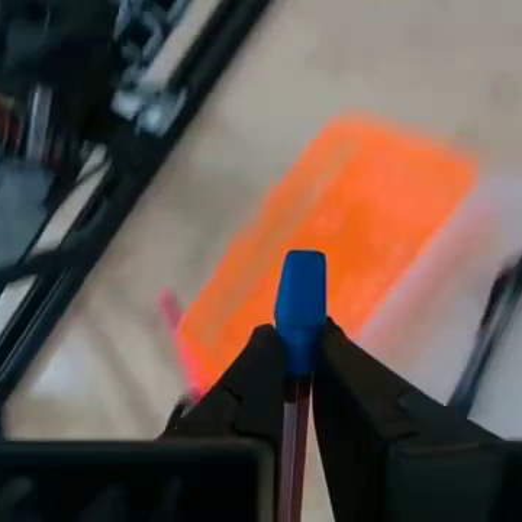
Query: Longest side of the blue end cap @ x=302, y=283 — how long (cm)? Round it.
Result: 3 cm
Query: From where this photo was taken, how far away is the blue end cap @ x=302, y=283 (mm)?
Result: 102 mm
